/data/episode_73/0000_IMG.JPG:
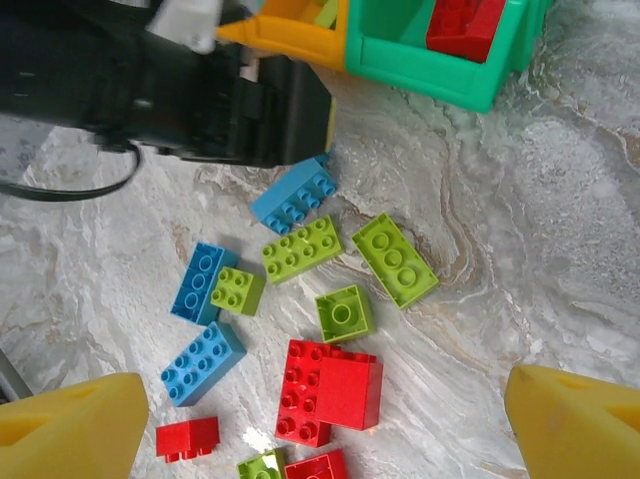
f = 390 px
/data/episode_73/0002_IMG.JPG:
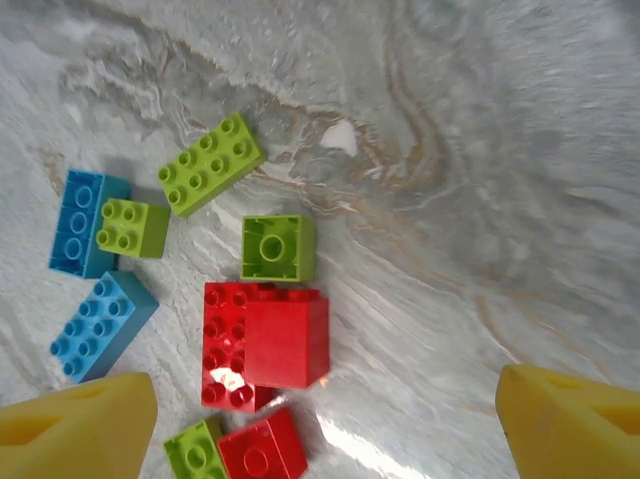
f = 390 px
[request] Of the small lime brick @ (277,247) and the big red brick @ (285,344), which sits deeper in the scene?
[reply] The small lime brick.
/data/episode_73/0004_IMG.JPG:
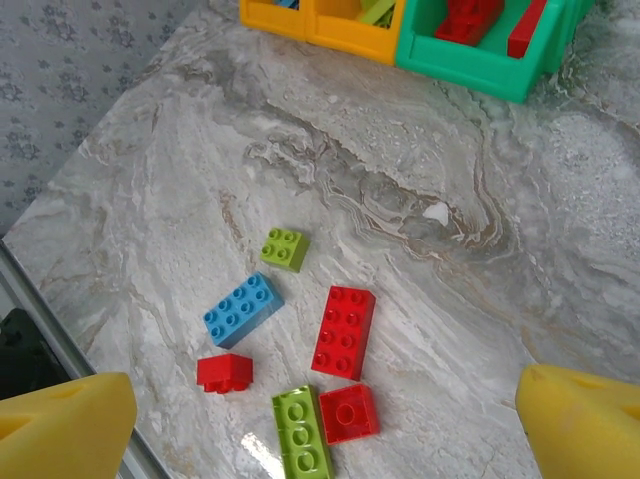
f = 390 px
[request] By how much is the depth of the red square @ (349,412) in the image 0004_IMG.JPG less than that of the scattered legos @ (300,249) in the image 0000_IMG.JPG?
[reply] 4.4 cm.
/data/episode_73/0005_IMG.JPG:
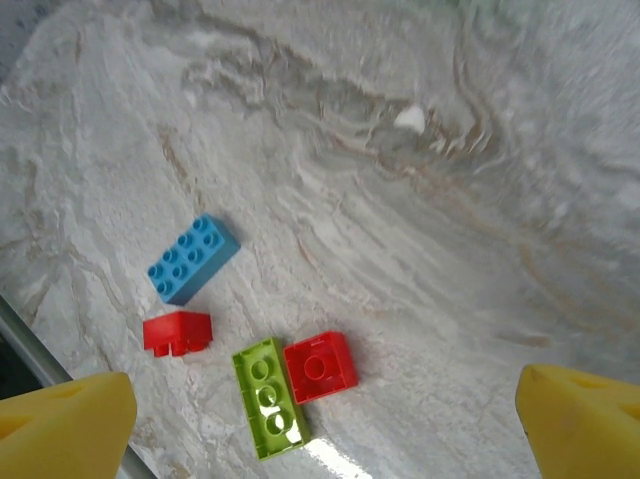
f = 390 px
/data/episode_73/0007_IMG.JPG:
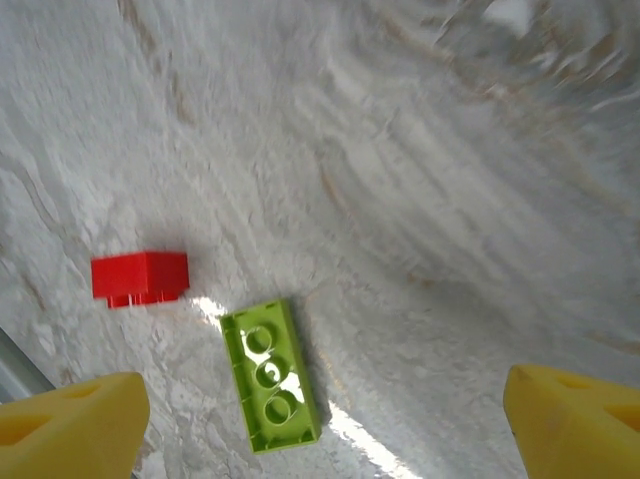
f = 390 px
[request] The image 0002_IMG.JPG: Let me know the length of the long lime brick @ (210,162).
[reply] 6.4 cm.
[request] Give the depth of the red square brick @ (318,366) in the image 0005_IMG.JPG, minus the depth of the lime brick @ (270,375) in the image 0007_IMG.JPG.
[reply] 3.9 cm.
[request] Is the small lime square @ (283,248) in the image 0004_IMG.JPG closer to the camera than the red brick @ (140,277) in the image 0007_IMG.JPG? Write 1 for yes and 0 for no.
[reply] 0
